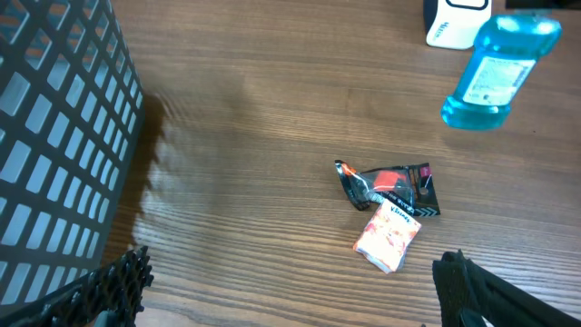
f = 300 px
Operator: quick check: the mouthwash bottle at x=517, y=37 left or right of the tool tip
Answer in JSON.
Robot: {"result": "right"}
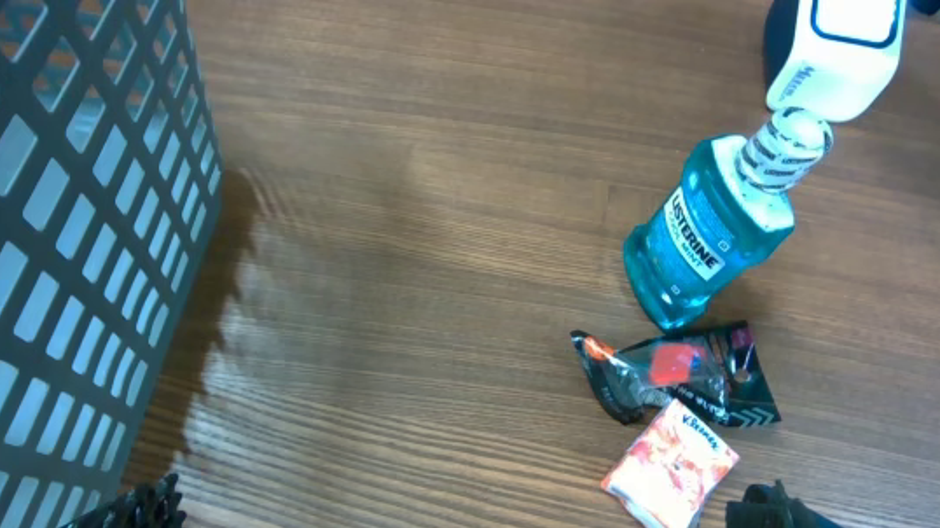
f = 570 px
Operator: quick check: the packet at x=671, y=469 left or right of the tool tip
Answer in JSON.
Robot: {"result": "right"}
